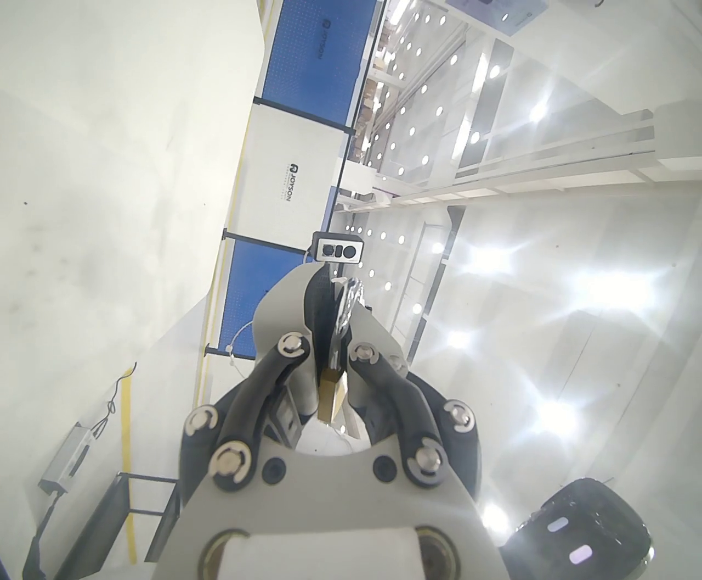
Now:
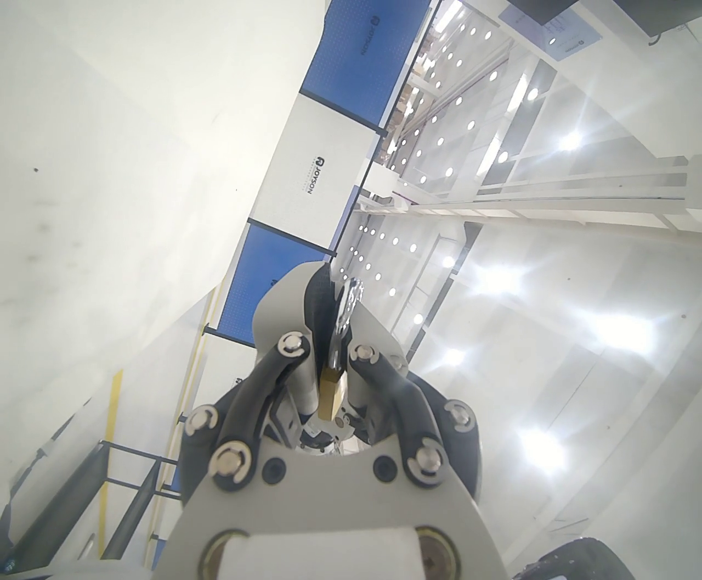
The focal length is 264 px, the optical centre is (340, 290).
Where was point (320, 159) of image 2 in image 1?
[294, 166]
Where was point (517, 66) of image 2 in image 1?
[475, 46]
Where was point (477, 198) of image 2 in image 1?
[456, 181]
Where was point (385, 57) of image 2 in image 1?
[343, 58]
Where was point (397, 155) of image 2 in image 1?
[372, 151]
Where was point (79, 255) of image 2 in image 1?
[67, 270]
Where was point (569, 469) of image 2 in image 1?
[585, 431]
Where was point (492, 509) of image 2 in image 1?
[517, 484]
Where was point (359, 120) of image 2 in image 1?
[324, 121]
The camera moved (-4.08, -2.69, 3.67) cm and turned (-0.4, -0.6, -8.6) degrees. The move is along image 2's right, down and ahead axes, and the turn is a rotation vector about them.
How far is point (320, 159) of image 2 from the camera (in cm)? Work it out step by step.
In image 1: (294, 166)
Lens distortion: small
Corrected for the turn = (294, 166) rotated by (0.4, 0.6, 8.6) degrees = (316, 159)
Parallax in x = 316 - 320 = -4 px, too small to triangulate
Estimated depth ≈ 276.7 cm
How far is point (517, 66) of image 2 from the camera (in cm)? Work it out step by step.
In image 1: (475, 46)
Lens distortion: too large to triangulate
Estimated depth ≈ 431.0 cm
